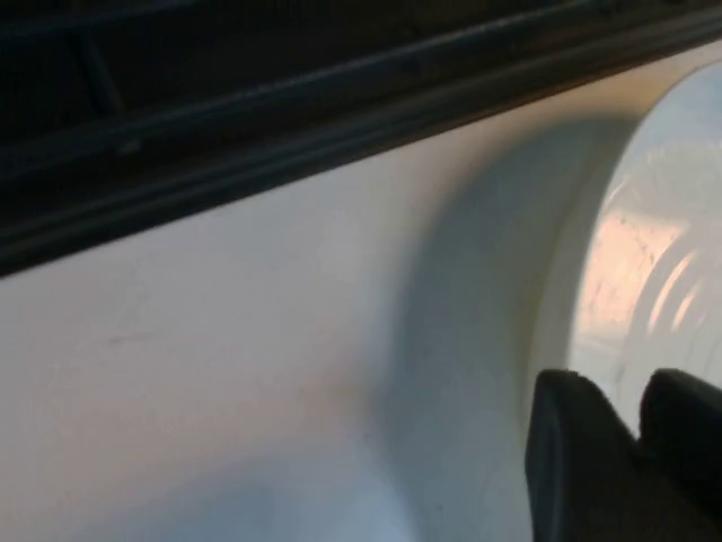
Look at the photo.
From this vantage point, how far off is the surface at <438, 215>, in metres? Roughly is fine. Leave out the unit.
0.16
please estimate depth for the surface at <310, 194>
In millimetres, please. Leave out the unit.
146
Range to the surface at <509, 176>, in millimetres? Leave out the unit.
168
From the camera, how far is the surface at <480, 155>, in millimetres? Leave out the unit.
166
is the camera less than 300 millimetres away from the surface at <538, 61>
Yes
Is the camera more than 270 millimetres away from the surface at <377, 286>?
No
